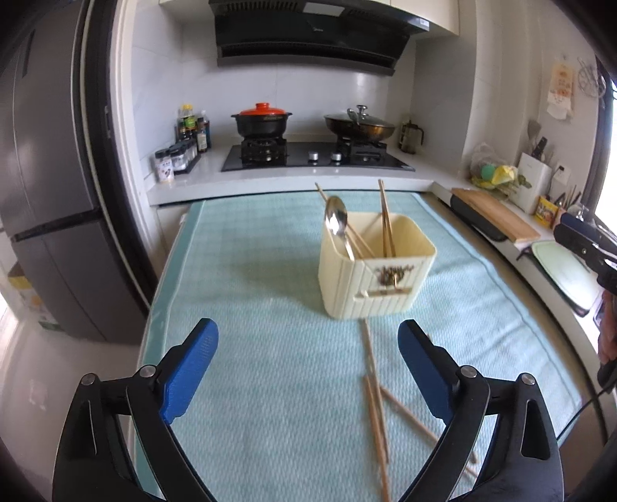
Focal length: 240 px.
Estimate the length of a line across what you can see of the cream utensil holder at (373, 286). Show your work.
Physical size ~ 17.5 cm
Edges: (377, 212), (377, 315)
Apparent size = 315 - 212 = 103 px
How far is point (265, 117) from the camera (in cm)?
77.4
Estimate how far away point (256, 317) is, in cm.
36.6
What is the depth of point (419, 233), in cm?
36.2
